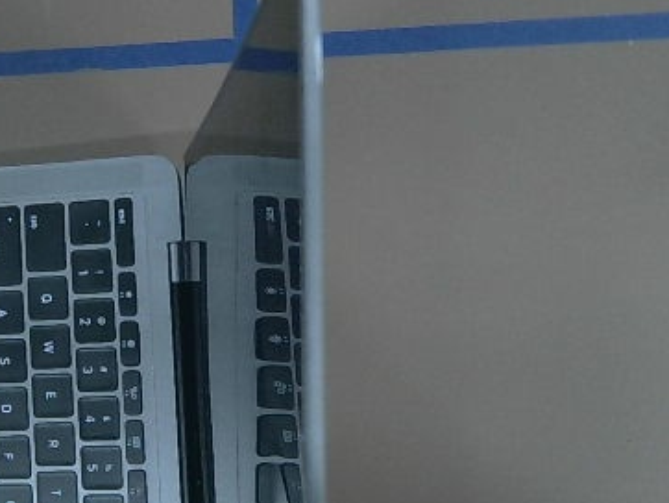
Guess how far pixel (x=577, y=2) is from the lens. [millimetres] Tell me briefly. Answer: From where the picture was taken, pixel (x=577, y=2) is about 346 millimetres away.
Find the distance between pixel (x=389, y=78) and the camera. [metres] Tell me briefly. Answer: Measured from the camera, pixel (x=389, y=78) is 0.345 metres away.
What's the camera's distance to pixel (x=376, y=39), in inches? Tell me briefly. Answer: Pixel (x=376, y=39) sits 13.6 inches from the camera.
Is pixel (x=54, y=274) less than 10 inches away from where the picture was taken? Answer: no
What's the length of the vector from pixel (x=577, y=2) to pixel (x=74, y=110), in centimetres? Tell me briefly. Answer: Pixel (x=577, y=2) and pixel (x=74, y=110) are 20.1 centimetres apart.
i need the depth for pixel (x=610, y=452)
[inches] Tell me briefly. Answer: The range from the camera to pixel (x=610, y=452) is 13.3 inches.
